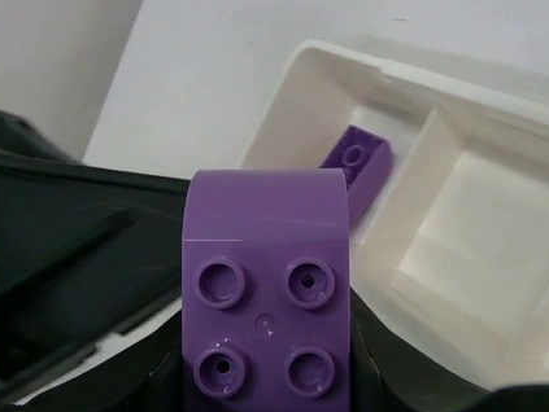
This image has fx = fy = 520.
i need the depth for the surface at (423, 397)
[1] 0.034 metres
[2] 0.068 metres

2

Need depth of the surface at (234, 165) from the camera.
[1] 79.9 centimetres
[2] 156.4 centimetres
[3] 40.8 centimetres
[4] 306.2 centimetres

3

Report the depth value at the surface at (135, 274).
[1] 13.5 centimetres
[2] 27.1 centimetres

1

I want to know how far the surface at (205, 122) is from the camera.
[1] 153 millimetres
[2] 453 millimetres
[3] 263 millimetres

2

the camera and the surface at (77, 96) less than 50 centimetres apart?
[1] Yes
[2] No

2

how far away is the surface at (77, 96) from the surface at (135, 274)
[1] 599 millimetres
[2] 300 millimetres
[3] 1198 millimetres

1

